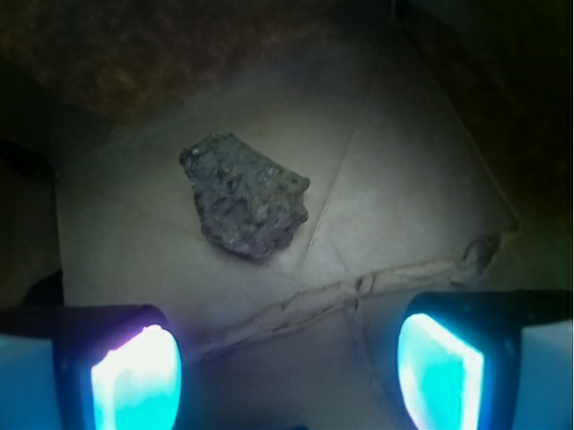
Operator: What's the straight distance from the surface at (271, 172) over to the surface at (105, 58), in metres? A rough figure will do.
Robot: 0.07 m
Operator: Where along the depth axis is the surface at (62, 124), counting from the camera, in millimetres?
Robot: 108 mm
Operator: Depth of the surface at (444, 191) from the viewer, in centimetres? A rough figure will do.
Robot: 11 cm
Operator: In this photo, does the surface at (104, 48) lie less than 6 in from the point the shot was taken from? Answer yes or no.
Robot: yes
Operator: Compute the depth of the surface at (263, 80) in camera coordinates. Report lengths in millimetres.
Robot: 120 mm
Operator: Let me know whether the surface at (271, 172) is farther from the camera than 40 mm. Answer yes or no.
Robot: yes
